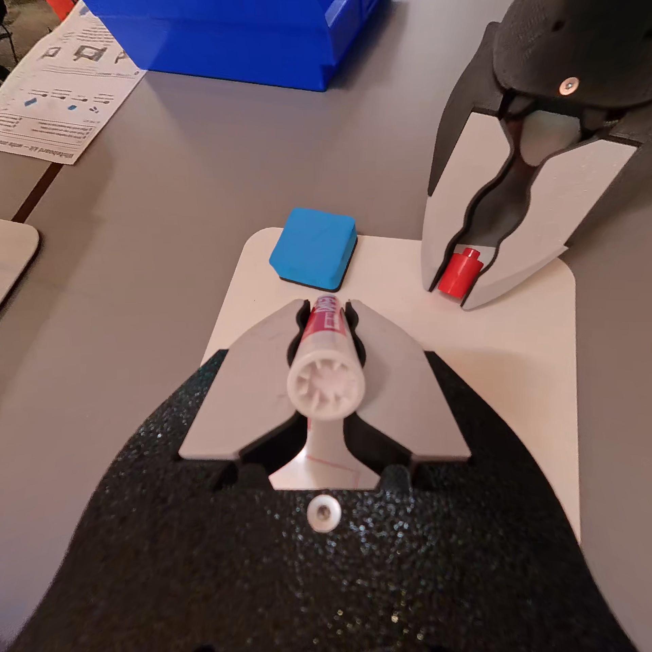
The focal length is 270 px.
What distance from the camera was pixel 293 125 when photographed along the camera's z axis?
26.3 centimetres

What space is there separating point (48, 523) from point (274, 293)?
214 mm

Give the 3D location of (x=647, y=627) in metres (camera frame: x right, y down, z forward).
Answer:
(0.141, 0.132, 0.119)

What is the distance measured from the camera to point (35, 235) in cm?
27.2

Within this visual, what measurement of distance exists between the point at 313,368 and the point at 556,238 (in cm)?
13.9

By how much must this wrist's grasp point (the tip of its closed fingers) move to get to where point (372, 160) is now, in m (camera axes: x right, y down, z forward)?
(0.040, -0.130, 0.089)

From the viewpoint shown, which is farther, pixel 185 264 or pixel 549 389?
pixel 185 264

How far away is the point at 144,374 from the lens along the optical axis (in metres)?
0.205

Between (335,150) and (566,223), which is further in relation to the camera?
(335,150)

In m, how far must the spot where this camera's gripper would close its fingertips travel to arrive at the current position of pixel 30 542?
0.249

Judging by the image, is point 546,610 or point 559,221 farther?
point 559,221

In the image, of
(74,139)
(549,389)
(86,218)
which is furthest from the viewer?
(74,139)

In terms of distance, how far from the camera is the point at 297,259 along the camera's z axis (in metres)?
0.186

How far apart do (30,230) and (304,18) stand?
32.2 cm

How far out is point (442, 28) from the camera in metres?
0.269

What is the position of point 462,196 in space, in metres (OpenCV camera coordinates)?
(0.073, -0.069, 0.147)

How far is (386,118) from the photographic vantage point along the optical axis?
9.63 inches

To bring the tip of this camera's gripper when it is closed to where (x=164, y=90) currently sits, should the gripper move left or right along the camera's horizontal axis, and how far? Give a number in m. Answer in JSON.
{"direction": "left", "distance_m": 0.189}

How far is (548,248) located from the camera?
0.132 m

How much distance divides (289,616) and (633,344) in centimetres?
21.6

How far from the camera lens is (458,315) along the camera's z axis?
0.177 m

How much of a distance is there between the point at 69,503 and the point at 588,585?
0.266 metres

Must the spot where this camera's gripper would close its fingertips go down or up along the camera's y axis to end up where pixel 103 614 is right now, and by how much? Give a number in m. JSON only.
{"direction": "down", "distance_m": 0.051}

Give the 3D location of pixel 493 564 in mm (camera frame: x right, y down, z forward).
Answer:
(26, 38, 43)

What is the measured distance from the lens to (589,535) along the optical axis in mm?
133

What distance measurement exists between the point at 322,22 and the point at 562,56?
7.47 inches

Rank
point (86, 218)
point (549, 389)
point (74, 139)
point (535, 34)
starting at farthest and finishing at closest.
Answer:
point (74, 139) > point (86, 218) > point (549, 389) > point (535, 34)
